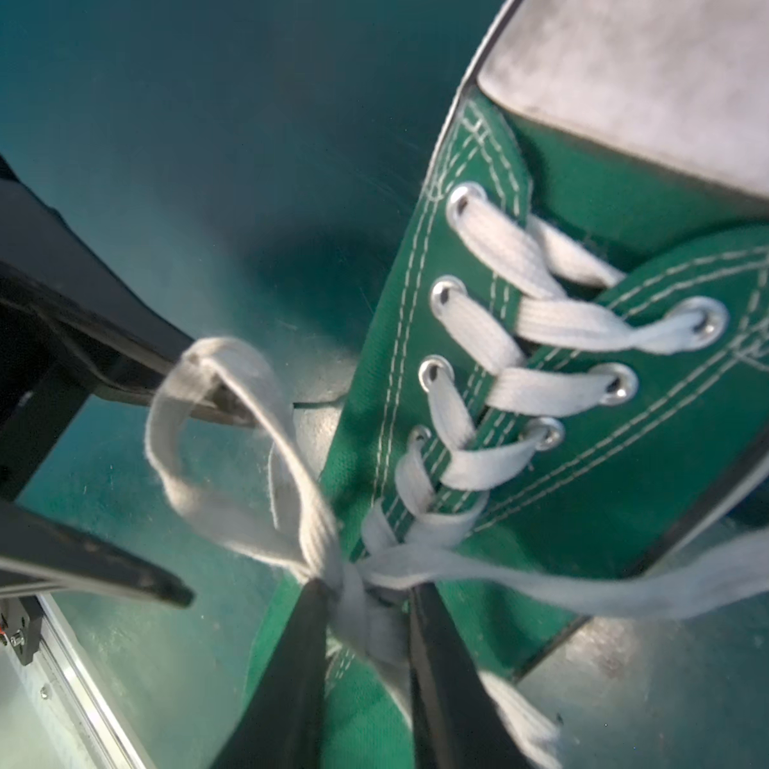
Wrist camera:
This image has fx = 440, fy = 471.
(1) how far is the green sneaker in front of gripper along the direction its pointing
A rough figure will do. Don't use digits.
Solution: one centimetre
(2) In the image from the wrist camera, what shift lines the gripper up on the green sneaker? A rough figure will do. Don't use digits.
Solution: five centimetres to the right; seven centimetres up
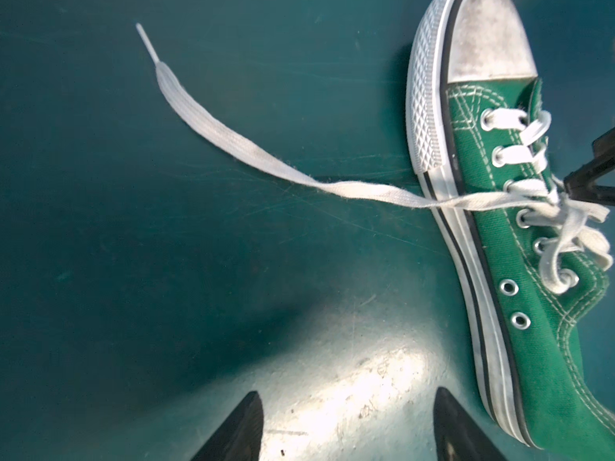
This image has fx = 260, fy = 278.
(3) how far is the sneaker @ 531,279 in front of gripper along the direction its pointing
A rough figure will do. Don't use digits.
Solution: five centimetres
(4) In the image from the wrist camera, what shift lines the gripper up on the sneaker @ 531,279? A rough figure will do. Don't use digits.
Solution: ten centimetres to the right; one centimetre up
